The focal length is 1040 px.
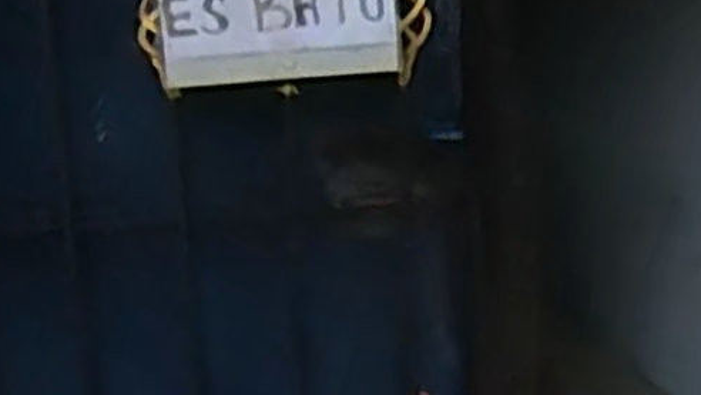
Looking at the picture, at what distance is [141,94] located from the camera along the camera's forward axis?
1.106 meters

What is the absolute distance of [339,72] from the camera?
109.6 cm

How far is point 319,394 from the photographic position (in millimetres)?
1178

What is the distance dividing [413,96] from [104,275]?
386 mm

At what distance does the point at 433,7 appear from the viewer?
44.47 inches

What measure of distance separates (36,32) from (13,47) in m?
0.028

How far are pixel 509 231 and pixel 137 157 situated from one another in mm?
428

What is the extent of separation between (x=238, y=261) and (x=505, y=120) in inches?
13.34

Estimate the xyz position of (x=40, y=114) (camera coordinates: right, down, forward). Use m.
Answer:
(-0.323, -0.086, 1.087)

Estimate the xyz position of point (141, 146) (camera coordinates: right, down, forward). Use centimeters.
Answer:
(-22.2, -5.4, 110.8)

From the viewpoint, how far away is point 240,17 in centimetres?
105.9

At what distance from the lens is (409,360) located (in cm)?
118.9

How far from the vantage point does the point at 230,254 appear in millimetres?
1135

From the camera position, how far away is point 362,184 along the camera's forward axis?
3.752 feet

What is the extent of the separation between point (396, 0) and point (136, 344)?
1.526 feet

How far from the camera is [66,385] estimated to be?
113.2 centimetres

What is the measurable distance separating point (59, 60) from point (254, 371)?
0.395 metres

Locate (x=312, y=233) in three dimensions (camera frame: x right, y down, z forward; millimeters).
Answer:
(-42, 40, 1145)
